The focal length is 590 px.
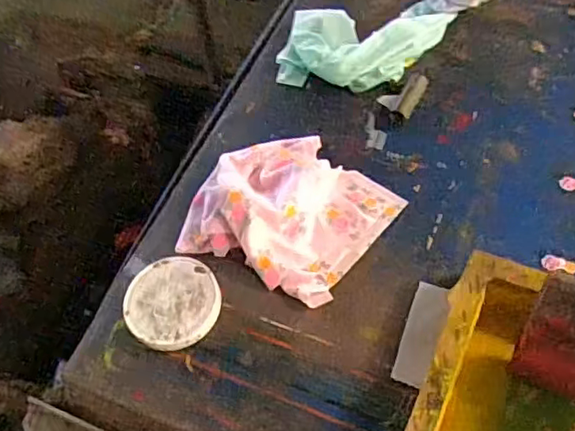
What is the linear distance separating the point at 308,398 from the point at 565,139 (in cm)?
41.2

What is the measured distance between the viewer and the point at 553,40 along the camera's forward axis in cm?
76.2

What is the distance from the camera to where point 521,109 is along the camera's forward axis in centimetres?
70.0

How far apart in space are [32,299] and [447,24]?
66.47 inches

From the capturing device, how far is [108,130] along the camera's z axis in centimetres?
224.7

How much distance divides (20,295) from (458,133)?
1.695 metres

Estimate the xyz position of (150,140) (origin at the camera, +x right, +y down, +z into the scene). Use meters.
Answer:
(-0.547, -0.298, 2.349)

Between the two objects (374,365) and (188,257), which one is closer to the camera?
(374,365)

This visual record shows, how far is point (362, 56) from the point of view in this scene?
74.1 centimetres

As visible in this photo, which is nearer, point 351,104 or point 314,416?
point 314,416

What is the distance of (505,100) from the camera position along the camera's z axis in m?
0.709

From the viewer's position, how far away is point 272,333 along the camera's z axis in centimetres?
56.6

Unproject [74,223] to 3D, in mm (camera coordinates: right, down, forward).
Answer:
(-777, 27, 2156)

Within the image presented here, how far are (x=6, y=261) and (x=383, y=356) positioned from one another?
1701 mm

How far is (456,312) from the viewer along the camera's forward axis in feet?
1.675

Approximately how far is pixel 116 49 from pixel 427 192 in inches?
83.85

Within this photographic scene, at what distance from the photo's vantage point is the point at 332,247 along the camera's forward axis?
0.610 metres

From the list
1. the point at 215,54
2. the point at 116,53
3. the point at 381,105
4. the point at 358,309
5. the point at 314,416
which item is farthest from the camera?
the point at 116,53

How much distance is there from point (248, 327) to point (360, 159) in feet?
0.774

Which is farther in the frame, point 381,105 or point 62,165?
point 62,165

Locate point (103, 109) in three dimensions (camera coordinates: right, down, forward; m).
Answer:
(-0.702, -0.403, 2.249)

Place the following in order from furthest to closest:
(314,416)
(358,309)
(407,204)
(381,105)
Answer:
(381,105), (407,204), (358,309), (314,416)

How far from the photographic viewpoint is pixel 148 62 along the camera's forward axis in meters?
2.521
